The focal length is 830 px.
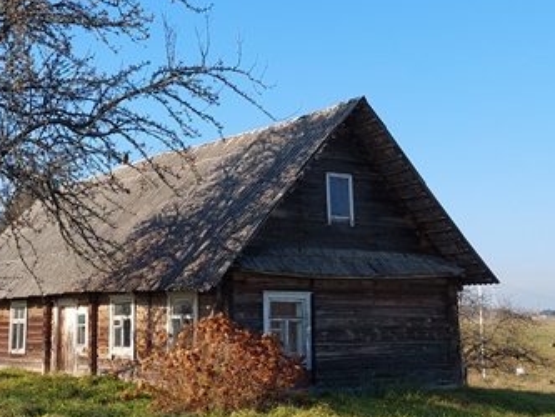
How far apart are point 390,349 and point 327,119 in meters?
6.07

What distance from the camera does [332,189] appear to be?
21.6 metres

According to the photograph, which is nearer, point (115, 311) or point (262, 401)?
point (262, 401)

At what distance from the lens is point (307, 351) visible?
20.2 m

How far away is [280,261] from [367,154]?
14.9 feet

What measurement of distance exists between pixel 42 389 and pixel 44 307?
19.5 ft

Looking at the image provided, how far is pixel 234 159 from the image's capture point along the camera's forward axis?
78.1 feet

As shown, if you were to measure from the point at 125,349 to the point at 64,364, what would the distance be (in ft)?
10.5

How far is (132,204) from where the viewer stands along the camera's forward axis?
2571 cm

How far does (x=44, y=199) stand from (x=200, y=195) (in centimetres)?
685

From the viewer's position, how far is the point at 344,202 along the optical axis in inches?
857

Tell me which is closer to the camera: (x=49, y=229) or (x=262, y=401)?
(x=262, y=401)

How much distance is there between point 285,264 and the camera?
63.7ft

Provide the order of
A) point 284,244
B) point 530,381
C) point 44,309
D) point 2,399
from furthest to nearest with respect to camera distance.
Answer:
point 530,381 → point 44,309 → point 284,244 → point 2,399

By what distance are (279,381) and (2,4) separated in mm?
9469

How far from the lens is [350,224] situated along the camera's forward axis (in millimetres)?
21730

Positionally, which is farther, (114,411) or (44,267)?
(44,267)

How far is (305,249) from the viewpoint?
20520mm

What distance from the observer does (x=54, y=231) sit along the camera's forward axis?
28089 mm

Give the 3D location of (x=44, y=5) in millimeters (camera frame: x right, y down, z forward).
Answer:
(-4578, -3980, 15597)

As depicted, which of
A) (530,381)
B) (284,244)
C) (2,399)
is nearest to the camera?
(2,399)

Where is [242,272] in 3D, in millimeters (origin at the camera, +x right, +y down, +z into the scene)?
(-820, 1420, 18767)

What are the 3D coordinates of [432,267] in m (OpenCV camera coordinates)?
(3.96, 1.50, 22.57)
